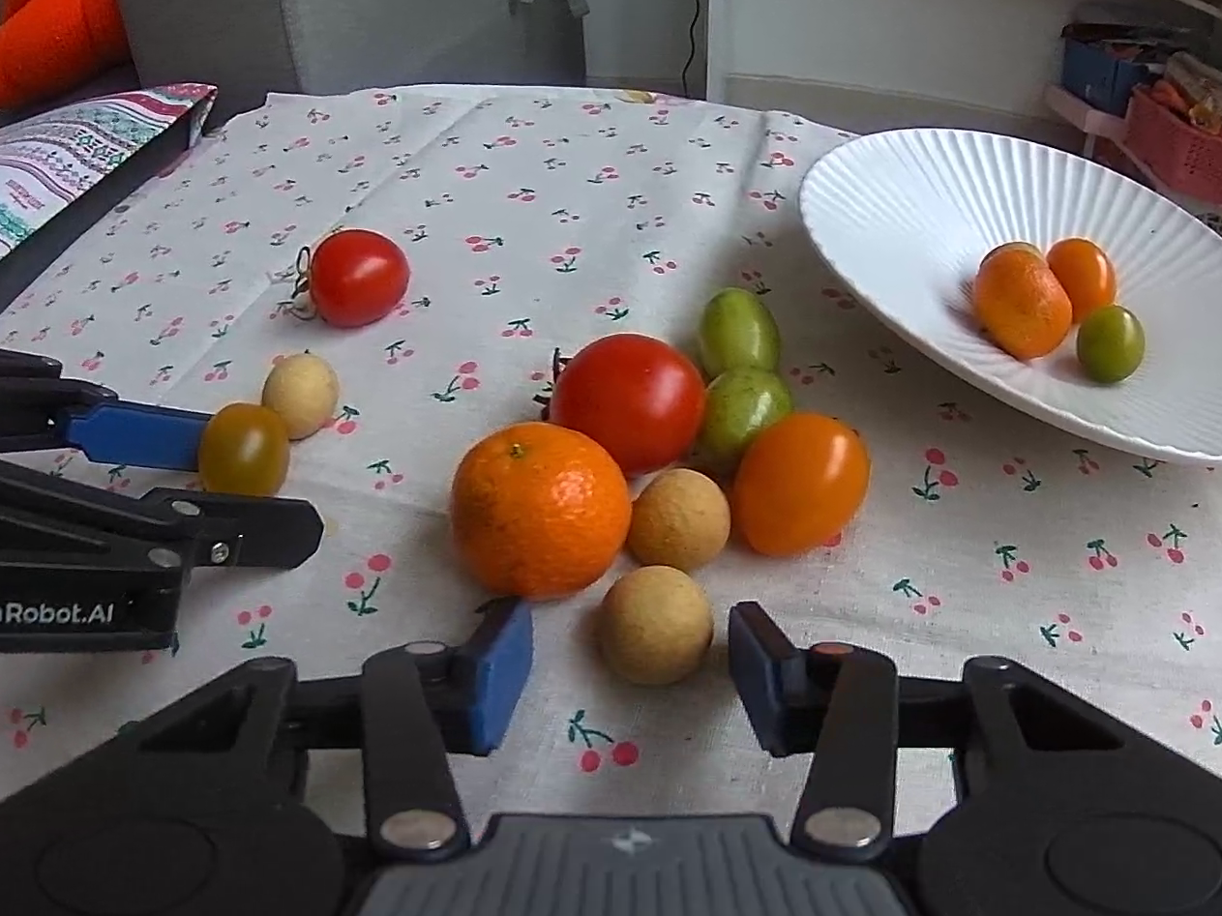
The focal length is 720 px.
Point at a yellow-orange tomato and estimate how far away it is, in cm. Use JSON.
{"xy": [804, 478], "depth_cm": 17.1}
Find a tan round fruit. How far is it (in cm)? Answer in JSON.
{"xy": [653, 622], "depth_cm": 15.2}
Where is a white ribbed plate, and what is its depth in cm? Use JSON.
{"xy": [906, 212], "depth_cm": 26.2}
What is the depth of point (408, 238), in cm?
30.0
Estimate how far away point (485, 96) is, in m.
0.43
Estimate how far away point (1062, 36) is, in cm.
98.0
